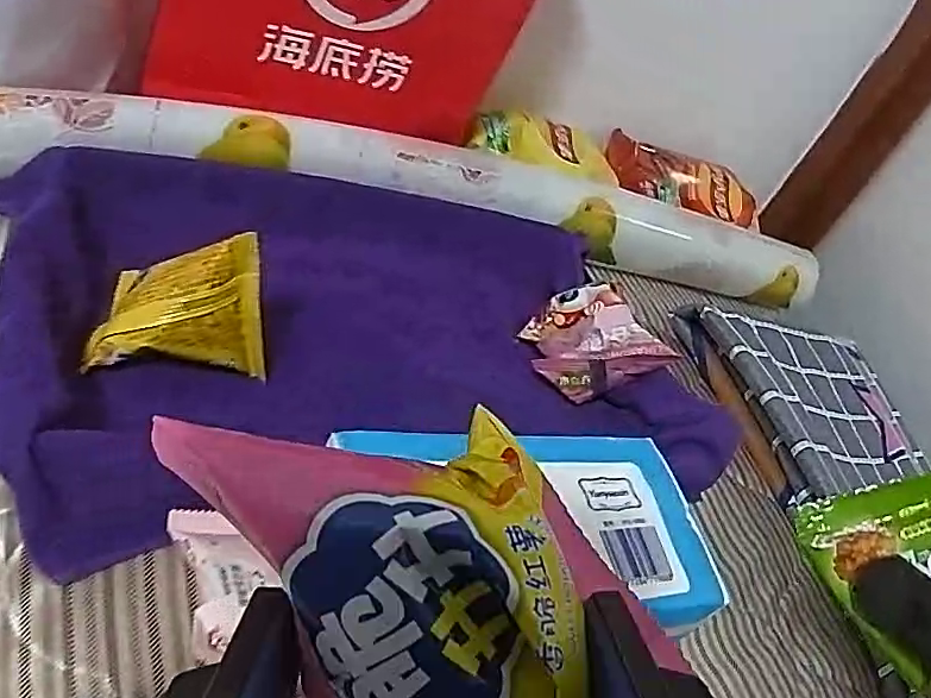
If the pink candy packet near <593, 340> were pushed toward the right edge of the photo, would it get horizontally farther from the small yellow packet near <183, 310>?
yes
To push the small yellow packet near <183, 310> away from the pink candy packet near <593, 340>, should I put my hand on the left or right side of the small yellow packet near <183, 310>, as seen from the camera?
right
